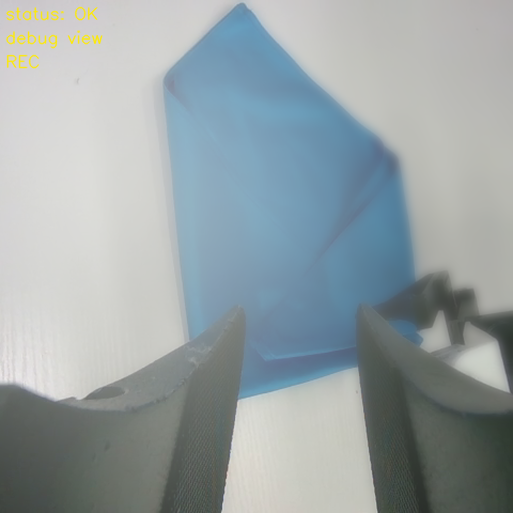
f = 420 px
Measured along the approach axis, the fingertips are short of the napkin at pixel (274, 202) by twenty centimetres.
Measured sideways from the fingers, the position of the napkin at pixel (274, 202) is two centimetres left.
